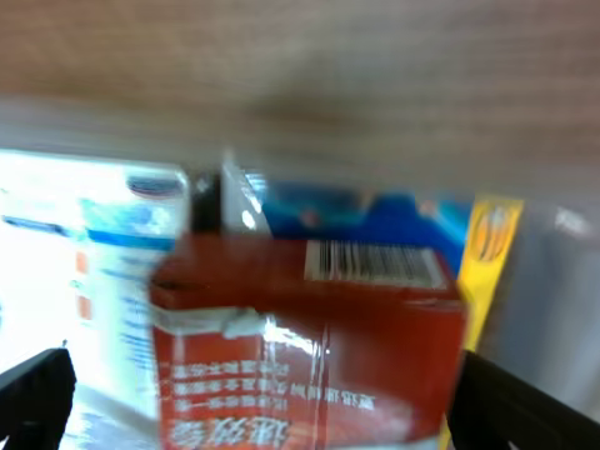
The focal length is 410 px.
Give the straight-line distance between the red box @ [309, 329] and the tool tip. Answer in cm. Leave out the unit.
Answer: 1.9
